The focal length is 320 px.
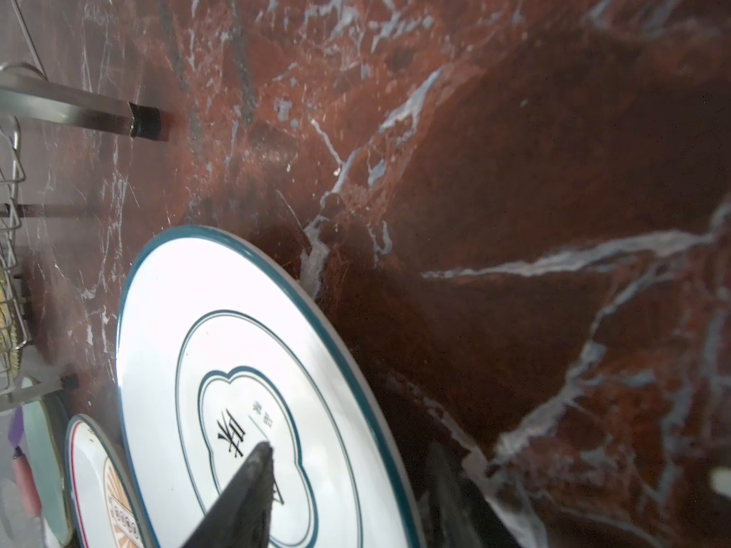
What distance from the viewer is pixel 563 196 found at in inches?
3.01

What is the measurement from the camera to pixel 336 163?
109 millimetres

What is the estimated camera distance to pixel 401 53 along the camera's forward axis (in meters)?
0.09

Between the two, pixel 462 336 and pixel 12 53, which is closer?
pixel 462 336

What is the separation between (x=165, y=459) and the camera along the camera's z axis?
185mm

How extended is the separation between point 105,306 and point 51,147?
0.16 metres

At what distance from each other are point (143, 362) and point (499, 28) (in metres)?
0.21

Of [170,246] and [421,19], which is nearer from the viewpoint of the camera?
[421,19]

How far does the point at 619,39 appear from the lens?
0.07 metres

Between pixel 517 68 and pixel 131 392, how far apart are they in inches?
9.15

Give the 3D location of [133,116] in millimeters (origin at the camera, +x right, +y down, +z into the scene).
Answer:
(-120, -76, 159)

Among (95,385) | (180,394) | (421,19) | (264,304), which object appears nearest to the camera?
(421,19)

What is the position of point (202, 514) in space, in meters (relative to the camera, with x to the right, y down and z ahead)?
(-0.093, 0.129, 0.179)

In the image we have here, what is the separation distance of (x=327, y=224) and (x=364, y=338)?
0.04 meters

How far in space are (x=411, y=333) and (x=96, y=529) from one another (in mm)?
408

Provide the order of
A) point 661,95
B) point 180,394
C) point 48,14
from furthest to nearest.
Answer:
point 48,14 > point 180,394 > point 661,95

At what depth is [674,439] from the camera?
7.1 centimetres

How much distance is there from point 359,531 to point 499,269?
3.80 inches

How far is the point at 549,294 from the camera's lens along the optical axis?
80 mm

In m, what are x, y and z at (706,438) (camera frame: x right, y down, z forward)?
(0.067, 0.030, 0.069)

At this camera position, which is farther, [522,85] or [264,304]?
[264,304]

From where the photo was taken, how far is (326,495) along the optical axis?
123 mm

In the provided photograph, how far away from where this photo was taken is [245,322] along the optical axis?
0.442 ft
